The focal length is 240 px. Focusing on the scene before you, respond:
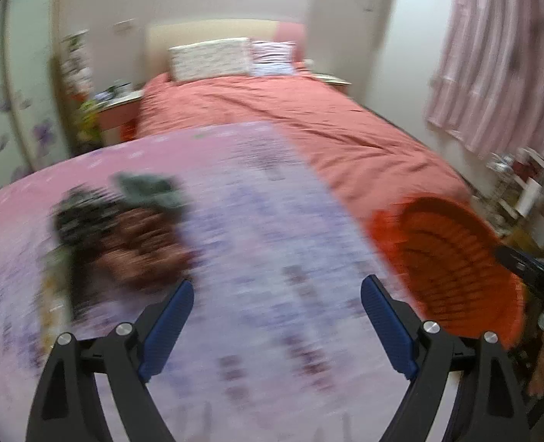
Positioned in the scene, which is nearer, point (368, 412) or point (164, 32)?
point (368, 412)

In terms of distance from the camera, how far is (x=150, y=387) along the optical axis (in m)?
0.118

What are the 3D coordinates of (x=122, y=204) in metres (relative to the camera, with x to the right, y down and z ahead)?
(-0.139, -0.015, 0.187)

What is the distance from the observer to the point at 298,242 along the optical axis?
22.3cm

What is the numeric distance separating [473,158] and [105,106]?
10.944 ft

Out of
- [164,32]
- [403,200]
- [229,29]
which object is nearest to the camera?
[403,200]

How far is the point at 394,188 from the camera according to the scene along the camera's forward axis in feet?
2.472

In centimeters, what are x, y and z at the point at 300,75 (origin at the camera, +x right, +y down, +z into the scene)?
(24.5, -131.9, 184.4)

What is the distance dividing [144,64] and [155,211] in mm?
2120

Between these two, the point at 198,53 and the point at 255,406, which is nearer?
the point at 255,406

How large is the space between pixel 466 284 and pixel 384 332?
41.3cm

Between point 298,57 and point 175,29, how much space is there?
4.000 feet

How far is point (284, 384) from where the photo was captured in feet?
0.438

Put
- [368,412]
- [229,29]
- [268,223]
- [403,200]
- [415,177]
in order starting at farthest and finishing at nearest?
[229,29]
[415,177]
[403,200]
[268,223]
[368,412]

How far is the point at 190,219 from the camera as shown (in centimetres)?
23.3

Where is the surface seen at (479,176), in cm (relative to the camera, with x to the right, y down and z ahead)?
(204.6, -43.7, 163.4)

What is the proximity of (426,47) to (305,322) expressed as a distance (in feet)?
9.631

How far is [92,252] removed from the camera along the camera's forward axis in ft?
0.529

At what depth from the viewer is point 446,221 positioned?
1.071 ft

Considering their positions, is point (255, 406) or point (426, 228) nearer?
point (255, 406)

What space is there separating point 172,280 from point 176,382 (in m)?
0.086

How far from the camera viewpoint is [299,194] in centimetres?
27.4

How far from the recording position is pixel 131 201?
187 mm
